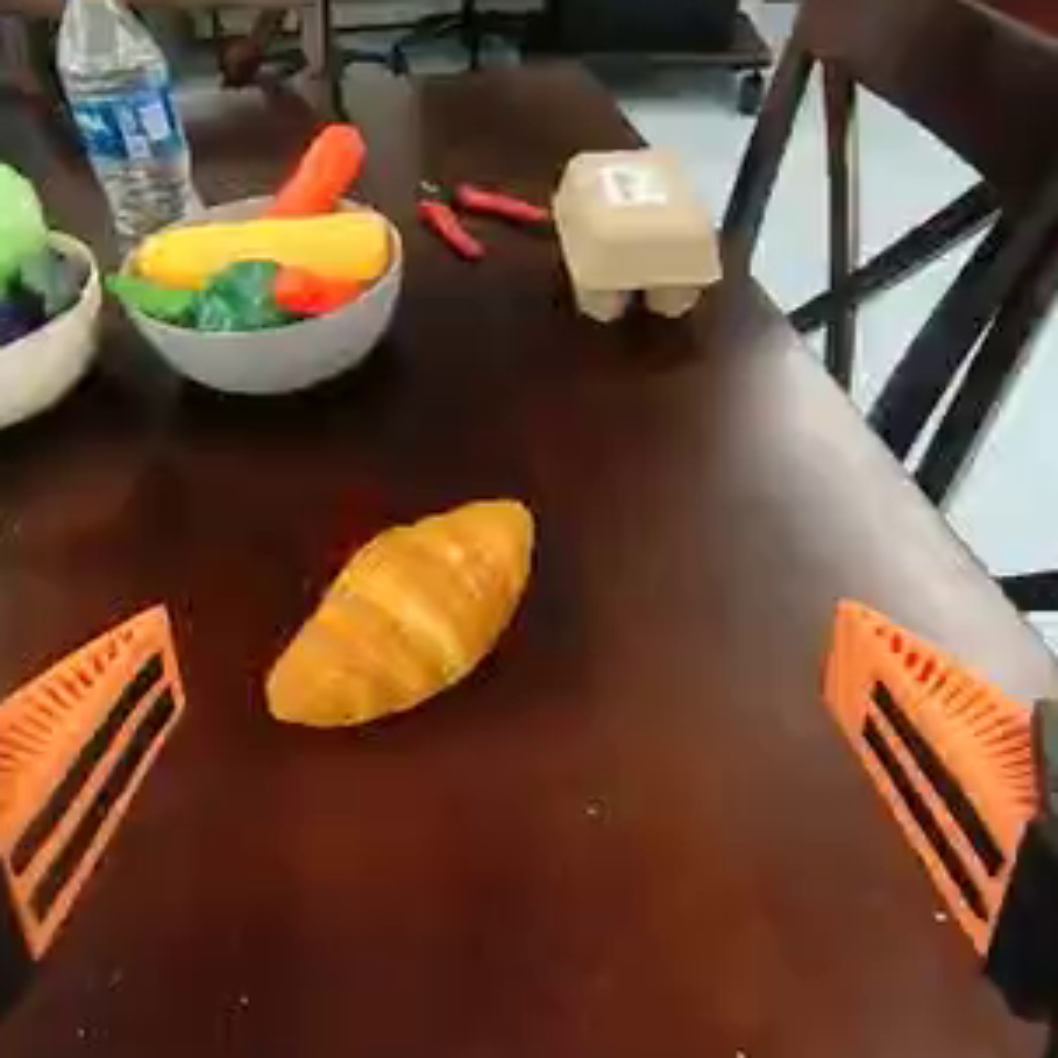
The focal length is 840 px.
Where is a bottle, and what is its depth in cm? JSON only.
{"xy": [116, 89], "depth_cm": 49.4}
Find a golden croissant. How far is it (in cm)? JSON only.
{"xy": [420, 602], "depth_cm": 33.7}
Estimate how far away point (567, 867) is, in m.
0.299
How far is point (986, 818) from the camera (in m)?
0.124
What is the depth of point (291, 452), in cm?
47.2
